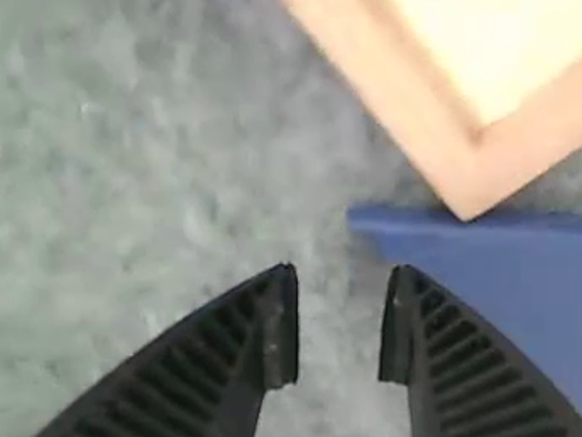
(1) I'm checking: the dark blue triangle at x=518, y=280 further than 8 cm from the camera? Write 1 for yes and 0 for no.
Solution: 1
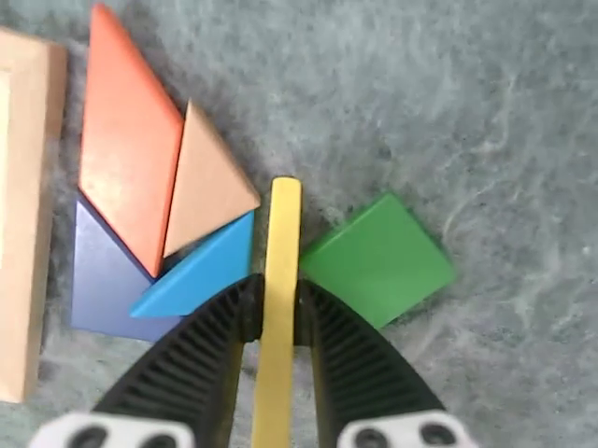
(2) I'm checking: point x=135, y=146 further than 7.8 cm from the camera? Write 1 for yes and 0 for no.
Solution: 1
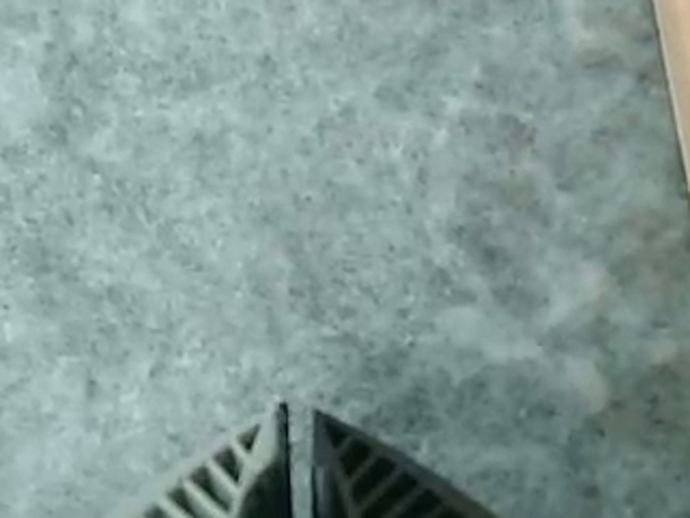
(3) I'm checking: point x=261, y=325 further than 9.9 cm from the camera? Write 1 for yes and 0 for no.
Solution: 1
